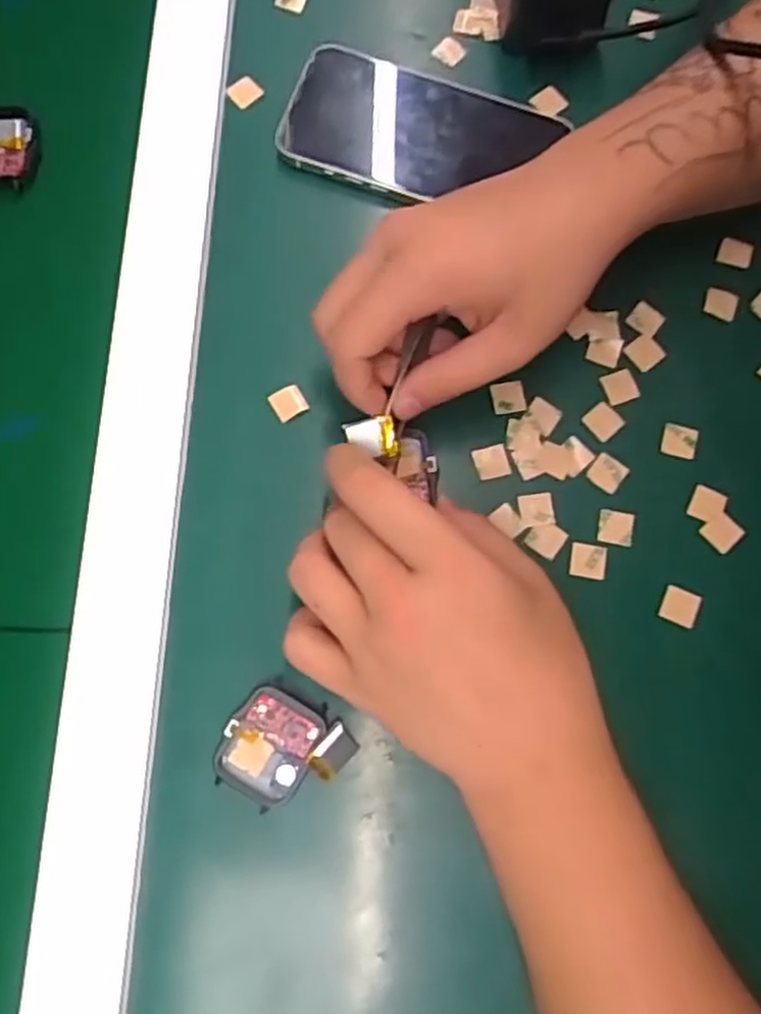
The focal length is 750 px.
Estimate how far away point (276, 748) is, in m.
0.31
